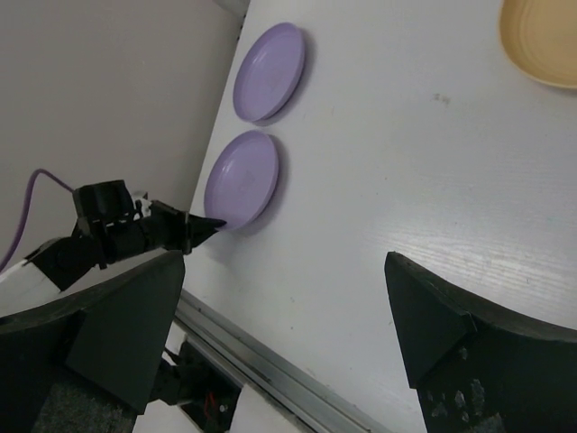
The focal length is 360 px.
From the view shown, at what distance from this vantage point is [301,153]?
1.913 feet

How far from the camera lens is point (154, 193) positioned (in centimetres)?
81.3

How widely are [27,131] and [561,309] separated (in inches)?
33.02

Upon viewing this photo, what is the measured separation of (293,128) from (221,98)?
1.189 ft

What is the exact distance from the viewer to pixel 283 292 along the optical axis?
1.782 feet

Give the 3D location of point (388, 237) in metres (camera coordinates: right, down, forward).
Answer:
(0.112, 0.029, 0.435)

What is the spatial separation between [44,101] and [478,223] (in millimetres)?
758

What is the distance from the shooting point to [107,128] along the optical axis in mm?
735

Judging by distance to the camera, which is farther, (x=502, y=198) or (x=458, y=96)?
(x=458, y=96)

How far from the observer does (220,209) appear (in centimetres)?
71.7

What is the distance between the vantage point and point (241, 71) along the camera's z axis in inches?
29.23

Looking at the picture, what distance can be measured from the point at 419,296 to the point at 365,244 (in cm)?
35.3

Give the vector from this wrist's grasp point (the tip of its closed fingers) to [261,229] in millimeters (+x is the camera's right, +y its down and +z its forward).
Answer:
(-54, 8, 464)

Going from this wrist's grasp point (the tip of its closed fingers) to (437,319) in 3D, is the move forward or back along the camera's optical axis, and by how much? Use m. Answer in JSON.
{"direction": "back", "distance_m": 0.056}

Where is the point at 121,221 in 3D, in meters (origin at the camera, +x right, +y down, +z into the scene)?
(-0.263, 0.011, 0.528)

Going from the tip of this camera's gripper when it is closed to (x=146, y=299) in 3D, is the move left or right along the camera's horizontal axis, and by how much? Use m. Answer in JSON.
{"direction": "left", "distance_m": 0.042}

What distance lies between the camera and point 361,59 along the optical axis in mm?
536

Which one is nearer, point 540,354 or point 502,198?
point 540,354

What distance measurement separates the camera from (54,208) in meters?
0.691

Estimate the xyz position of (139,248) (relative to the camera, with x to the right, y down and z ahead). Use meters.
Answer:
(-0.240, 0.053, 0.539)

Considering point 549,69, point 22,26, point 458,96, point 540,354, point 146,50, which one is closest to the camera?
point 540,354

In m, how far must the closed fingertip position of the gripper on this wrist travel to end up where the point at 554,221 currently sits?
0.293

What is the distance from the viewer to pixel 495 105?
1.240 ft

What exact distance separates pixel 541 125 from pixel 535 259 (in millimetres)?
131

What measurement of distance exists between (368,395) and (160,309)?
0.360 metres

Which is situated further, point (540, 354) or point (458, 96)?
point (458, 96)

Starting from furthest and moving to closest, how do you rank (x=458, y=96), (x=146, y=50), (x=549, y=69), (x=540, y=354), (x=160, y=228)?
1. (x=146, y=50)
2. (x=160, y=228)
3. (x=458, y=96)
4. (x=549, y=69)
5. (x=540, y=354)
